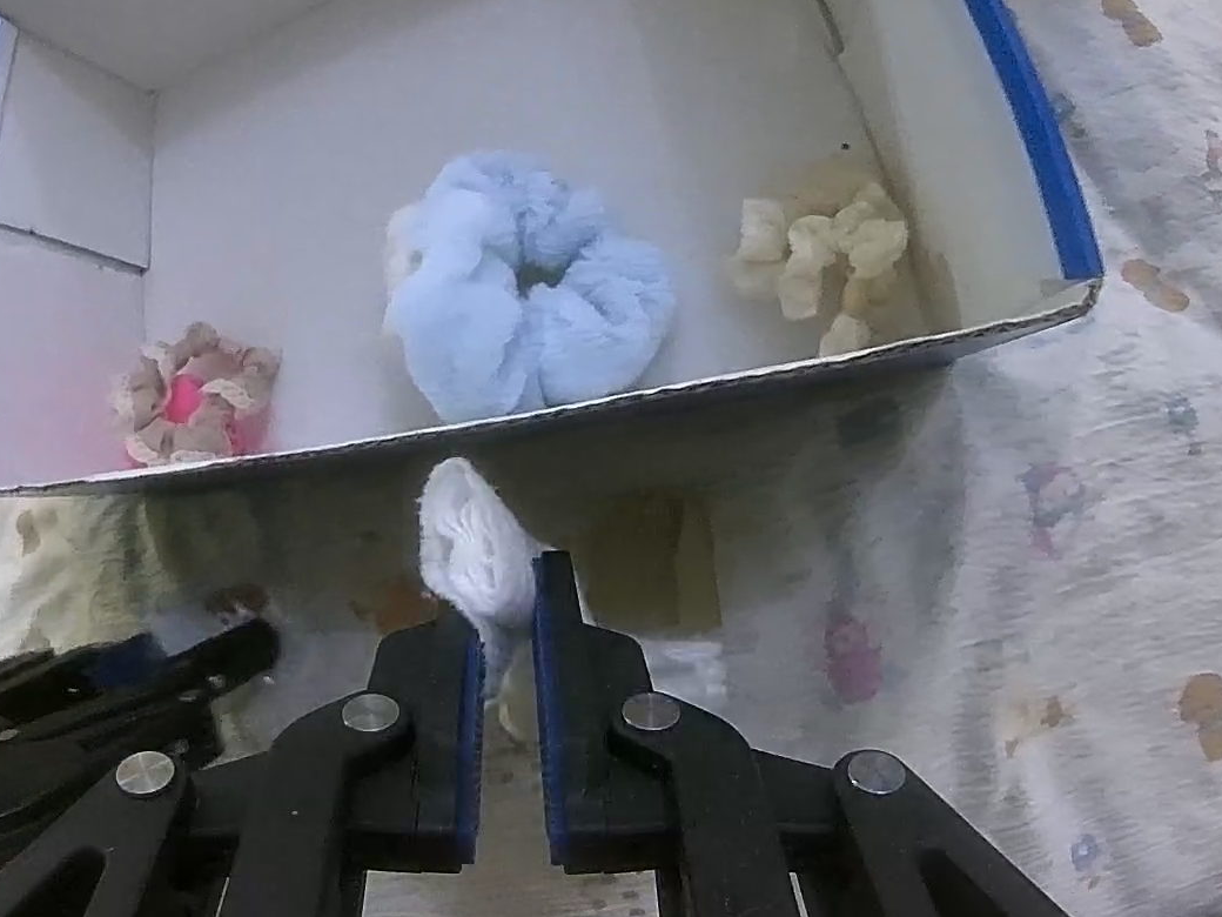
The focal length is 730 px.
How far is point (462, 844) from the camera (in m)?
0.065
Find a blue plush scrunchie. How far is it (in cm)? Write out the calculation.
Location: (556, 294)
Edges: (388, 302), (660, 254)
Apparent size = √((660 - 388)² + (302 - 254)²) = 276 px
Real size ≈ 7.8 cm
Distance from the camera = focal length × real size / apparent size = 730 × 7.8 / 276 = 20.6 cm
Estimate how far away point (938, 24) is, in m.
0.118
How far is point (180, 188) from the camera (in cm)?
32.6
